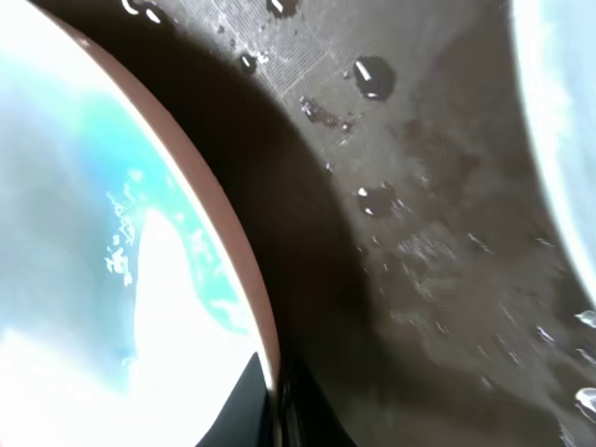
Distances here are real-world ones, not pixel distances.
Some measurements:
Quick check: how far is point (350,237) from point (97,234)?
Approx. 3 inches.
Point (245,179): less than 2 inches from camera?
No.
How much distance lies between point (323,255) and point (426,230), point to point?
Approx. 1 inch.
